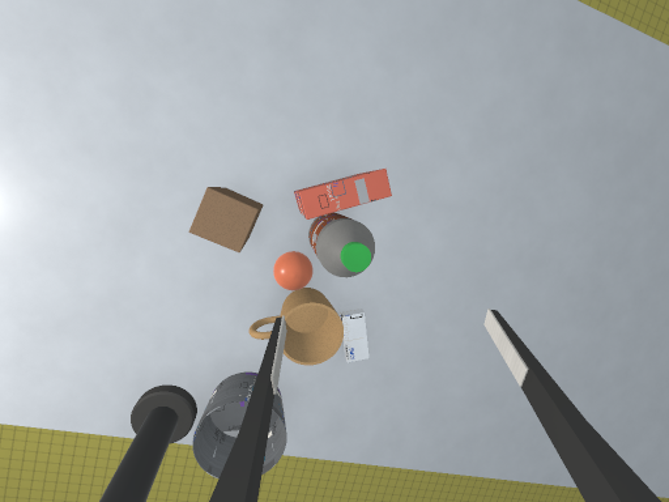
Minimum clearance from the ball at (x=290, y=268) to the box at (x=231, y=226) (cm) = 5
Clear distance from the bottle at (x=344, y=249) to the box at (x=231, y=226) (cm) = 8
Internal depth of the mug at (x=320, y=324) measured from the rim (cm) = 8
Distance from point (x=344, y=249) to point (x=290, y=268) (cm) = 13
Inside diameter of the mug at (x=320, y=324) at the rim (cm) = 8
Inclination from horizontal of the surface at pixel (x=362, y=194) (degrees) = 0
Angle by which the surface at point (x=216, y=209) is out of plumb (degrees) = 90
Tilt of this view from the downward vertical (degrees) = 14
